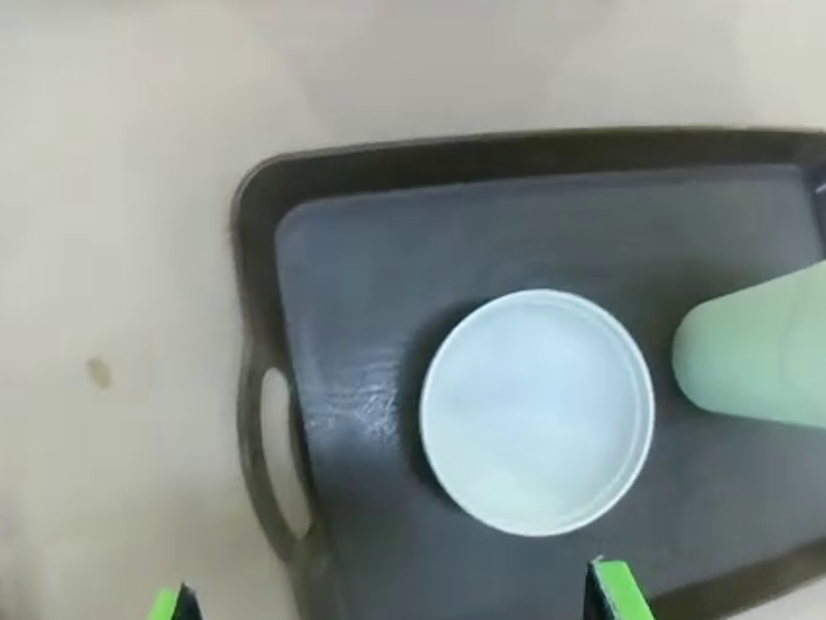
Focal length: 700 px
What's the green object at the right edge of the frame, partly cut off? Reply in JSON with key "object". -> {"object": "cup"}
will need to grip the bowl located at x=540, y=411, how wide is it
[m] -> Approximately 0.114 m.
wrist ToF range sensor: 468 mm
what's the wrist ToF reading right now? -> The wrist ToF sensor reads 468 mm.
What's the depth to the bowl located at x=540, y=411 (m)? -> Approximately 0.335 m.
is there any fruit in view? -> No, there's no fruit in view.
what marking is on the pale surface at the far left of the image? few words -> small brownish spot
